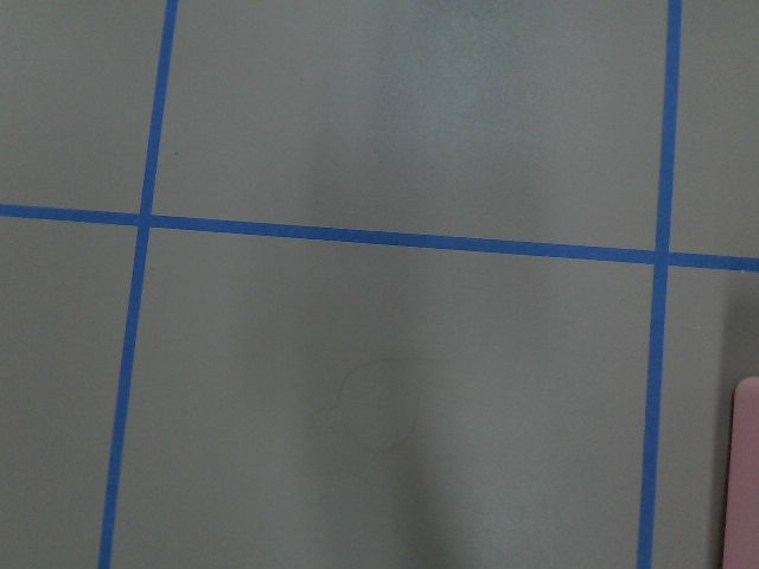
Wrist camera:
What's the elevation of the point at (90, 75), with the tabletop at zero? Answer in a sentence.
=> Its height is 0 millimeters.
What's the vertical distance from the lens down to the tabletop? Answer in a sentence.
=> It's 418 millimeters up.
